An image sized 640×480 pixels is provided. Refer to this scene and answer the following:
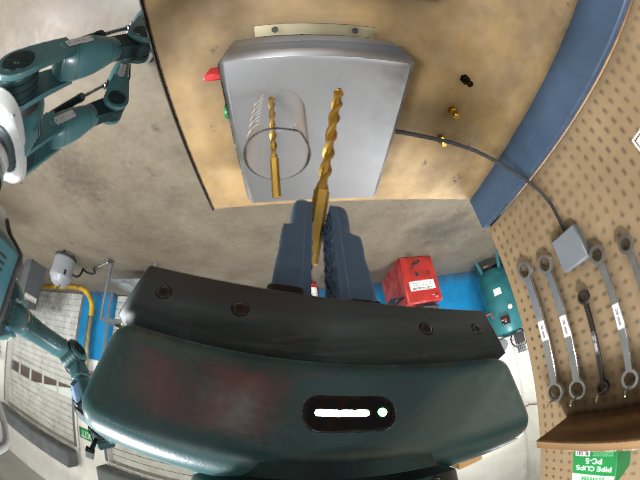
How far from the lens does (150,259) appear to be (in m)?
2.512

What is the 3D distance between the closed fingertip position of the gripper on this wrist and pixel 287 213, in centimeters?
195.7

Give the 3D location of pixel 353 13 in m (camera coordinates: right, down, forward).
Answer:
(0.046, -0.308, 0.247)

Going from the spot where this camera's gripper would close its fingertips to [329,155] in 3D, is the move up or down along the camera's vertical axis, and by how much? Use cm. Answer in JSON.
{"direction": "up", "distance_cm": 4.0}

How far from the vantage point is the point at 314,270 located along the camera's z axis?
123.08 inches

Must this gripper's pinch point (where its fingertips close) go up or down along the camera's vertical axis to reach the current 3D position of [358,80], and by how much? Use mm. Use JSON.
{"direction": "up", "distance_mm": 183}

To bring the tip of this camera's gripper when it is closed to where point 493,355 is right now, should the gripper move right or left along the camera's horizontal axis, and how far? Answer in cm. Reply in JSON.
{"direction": "right", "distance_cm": 5.4}

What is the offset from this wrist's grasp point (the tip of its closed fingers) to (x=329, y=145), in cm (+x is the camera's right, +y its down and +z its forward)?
(0.8, -4.8, 0.5)

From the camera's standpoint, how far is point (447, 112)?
1.306ft

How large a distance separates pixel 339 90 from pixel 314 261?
12.3 cm

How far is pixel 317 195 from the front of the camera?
15.1 centimetres

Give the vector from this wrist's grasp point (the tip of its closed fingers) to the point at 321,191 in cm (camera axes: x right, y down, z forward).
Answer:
(0.2, -1.6, 0.0)

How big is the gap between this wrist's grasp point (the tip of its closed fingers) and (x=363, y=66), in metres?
0.224

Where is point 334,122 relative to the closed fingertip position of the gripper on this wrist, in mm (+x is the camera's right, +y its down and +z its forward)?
(11, -65, 6)

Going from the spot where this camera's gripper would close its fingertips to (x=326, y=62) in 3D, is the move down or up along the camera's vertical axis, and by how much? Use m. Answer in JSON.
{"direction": "up", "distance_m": 0.192}

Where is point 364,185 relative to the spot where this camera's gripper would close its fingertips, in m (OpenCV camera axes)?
(0.081, -0.084, 0.291)

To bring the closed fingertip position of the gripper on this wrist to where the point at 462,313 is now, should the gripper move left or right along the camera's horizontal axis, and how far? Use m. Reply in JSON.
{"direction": "right", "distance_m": 0.048}

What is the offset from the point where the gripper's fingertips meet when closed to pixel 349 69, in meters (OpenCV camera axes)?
(0.037, -0.190, 0.103)
